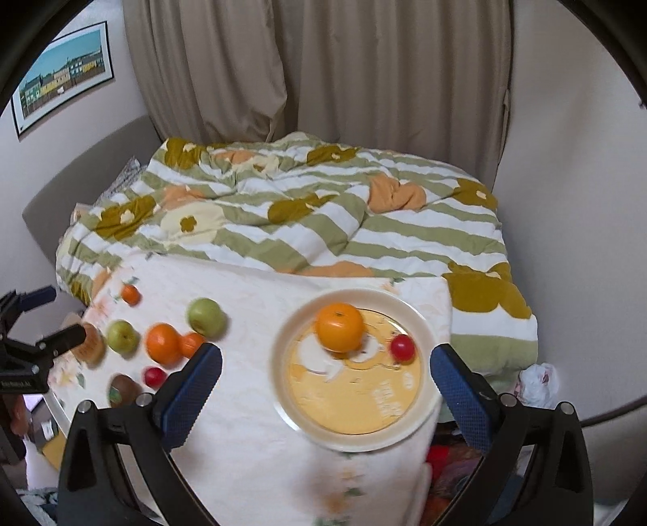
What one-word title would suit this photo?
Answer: Fruit
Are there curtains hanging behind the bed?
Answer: Yes, long grey-brown curtains hang behind the bed.
Which of the spot at pixel column 312, row 416 and the cream round plate at column 421, row 324 is the camera farther from?
Answer: the cream round plate at column 421, row 324
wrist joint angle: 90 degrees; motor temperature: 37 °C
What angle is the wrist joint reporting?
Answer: The wrist joint is reporting 90 degrees.
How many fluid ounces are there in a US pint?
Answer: 16 fluid ounces
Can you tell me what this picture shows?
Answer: Two dark gripper fingers reach over a pale cloth with assorted fruit and a round plate on it, with a bed under a striped floral duvet behind.
